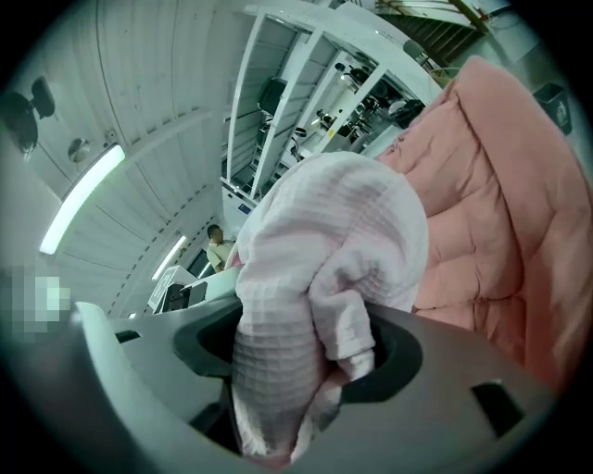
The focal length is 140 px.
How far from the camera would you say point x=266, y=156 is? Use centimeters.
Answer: Estimated at 125.6 centimeters.
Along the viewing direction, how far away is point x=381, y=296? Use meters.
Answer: 0.073 meters or so.
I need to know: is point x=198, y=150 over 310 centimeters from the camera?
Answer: No.
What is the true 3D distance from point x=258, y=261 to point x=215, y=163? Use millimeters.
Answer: Roughly 3231 millimeters in a straight line.
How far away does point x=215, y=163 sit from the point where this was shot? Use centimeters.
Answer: 245.1 centimeters, roughly.
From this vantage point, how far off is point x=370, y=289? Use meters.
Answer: Point x=370, y=289 sits about 0.075 meters away.
